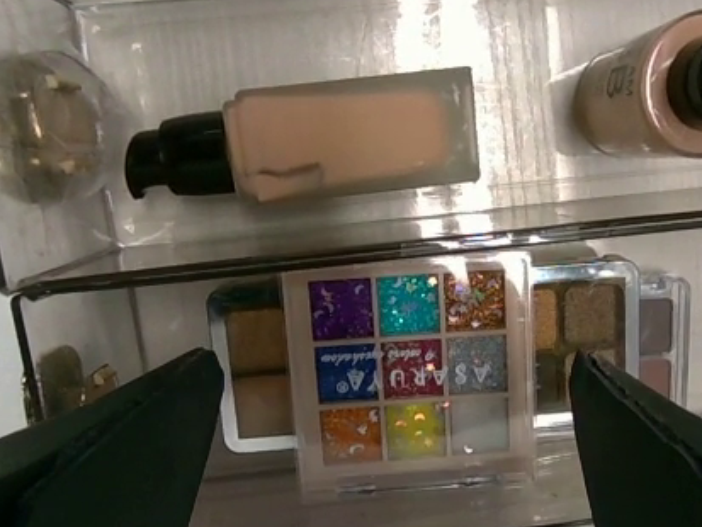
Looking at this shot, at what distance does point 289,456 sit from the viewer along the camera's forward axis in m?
0.23

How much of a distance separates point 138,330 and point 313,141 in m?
0.09

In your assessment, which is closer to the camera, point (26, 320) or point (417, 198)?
point (26, 320)

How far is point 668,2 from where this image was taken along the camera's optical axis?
8.17 inches

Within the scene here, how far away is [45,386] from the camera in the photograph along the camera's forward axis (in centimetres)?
17.0

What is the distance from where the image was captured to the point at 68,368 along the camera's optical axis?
7.37 inches

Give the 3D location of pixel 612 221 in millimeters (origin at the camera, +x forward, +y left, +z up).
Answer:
(160, -65, 10)

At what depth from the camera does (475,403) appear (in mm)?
192

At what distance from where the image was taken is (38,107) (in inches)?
6.90

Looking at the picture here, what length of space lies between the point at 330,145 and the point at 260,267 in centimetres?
4.3

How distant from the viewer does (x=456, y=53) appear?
213mm

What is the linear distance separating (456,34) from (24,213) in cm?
13.4

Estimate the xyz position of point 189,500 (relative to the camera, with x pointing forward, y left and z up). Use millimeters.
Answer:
(134, 32, -47)

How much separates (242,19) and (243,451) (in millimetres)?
134

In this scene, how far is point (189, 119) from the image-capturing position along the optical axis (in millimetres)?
194

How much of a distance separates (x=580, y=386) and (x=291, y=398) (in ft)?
0.31

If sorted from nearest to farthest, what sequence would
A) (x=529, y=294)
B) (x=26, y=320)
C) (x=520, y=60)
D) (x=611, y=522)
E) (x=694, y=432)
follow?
1. (x=694, y=432)
2. (x=611, y=522)
3. (x=26, y=320)
4. (x=529, y=294)
5. (x=520, y=60)

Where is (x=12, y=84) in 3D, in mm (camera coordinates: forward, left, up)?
(169, 80, 43)

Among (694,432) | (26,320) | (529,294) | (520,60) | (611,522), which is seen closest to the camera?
(694,432)

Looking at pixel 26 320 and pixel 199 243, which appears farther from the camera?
pixel 199 243

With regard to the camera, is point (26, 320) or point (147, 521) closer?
point (147, 521)

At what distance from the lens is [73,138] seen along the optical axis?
185mm

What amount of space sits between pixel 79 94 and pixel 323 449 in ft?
0.39
